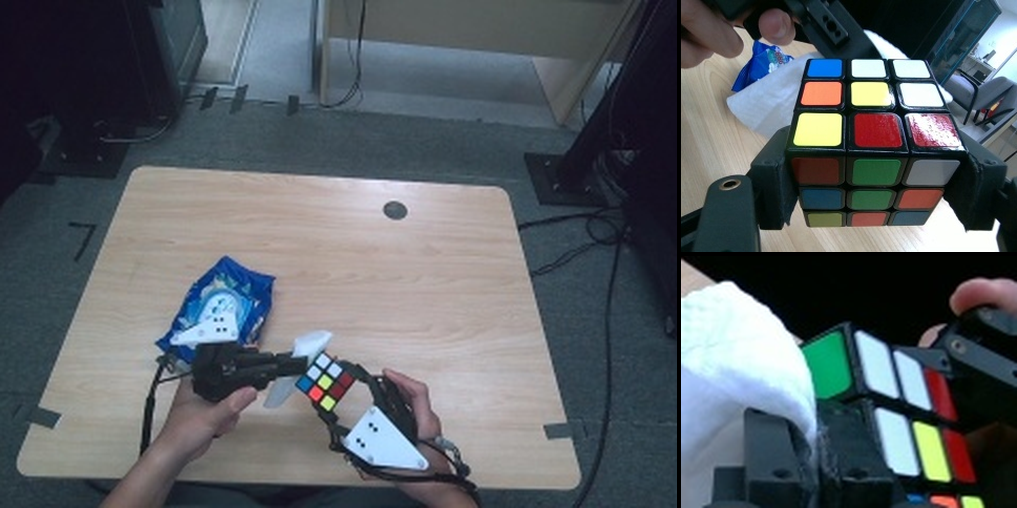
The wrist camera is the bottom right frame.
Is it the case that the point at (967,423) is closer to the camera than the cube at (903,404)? No.
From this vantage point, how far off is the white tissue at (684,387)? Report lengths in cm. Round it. Approx. 11 centimeters.
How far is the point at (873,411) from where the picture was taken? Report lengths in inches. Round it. Approx. 5 inches.
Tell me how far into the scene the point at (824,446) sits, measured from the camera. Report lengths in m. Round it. Approx. 0.09 meters.
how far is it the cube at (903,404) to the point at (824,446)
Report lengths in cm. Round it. Approx. 6 centimeters.
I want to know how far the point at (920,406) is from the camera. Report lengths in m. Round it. Approx. 0.15 meters.
